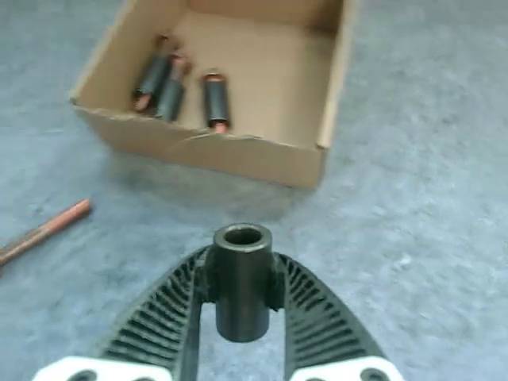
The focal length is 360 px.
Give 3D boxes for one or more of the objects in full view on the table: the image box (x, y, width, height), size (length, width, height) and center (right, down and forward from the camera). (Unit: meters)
copper rod: [170, 52, 21, 31]; [0.023, 0.012, 0.017]; [-0.056, -0.091, 0.282] m

